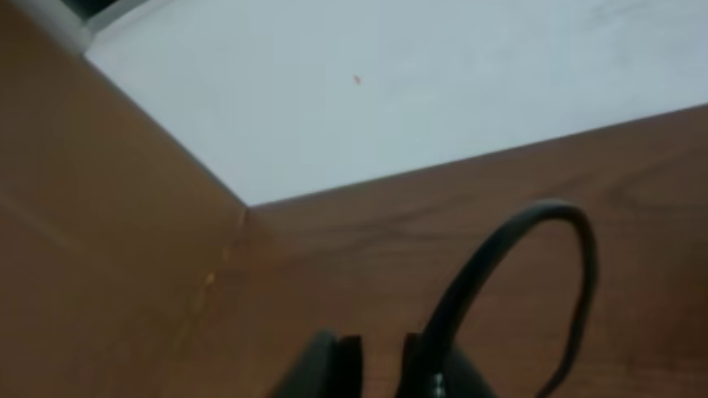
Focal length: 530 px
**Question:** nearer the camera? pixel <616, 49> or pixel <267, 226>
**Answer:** Pixel <616, 49>

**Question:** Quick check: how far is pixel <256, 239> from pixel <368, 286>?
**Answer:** Approx. 27.4 cm

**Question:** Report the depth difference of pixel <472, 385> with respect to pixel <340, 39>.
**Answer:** Approx. -53.7 cm

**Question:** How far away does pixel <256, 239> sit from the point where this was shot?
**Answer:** Approx. 86.1 cm

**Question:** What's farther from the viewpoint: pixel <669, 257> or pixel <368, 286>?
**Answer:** Pixel <368, 286>

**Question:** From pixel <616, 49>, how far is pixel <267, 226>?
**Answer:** Approx. 57.0 cm

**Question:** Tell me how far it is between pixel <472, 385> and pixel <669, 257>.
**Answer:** Approx. 47.3 cm

